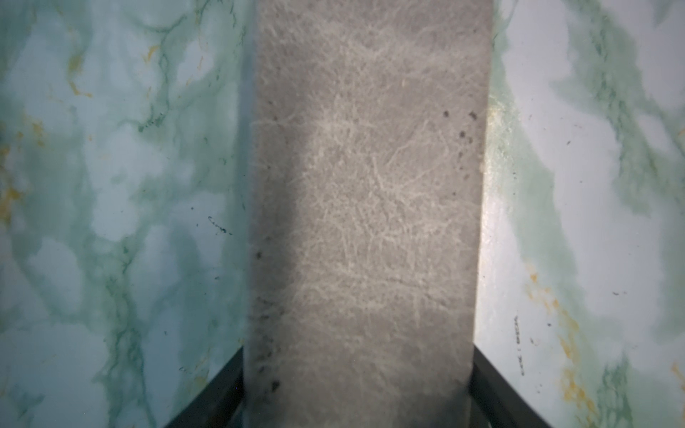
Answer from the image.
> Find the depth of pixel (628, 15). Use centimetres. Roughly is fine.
It's roughly 12 centimetres from the lens.
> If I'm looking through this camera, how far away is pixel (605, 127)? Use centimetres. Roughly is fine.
It's roughly 12 centimetres from the lens.
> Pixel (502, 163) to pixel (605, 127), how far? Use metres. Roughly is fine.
Best guess: 0.05 metres.
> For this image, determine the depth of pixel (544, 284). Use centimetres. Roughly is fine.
About 12 centimetres from the camera.
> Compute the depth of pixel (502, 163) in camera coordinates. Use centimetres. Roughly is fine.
It's 12 centimetres away.
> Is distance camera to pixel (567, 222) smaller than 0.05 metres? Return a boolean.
False
